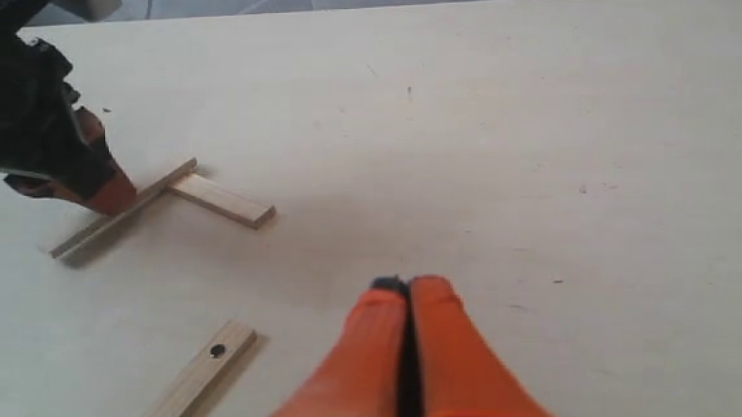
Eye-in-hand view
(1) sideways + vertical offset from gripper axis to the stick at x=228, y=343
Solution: left by 9.4 centimetres and down by 13.8 centimetres
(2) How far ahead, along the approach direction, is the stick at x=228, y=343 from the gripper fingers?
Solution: about 17.9 centimetres
